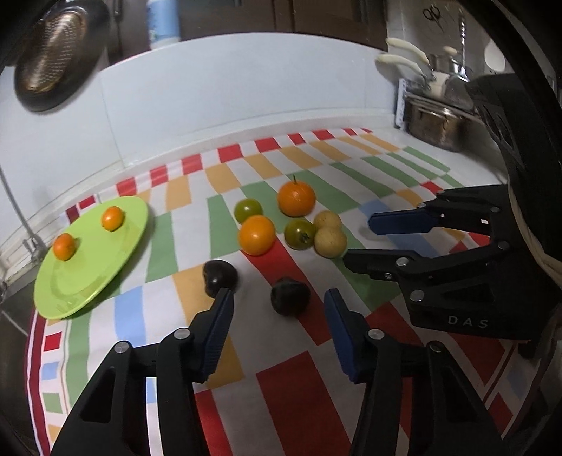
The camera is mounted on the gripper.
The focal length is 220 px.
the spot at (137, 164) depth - 12.6 in
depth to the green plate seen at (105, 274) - 6.6 in
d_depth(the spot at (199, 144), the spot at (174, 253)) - 6.1 in
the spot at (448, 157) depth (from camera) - 15.1 in
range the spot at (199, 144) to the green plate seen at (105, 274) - 11.3 in
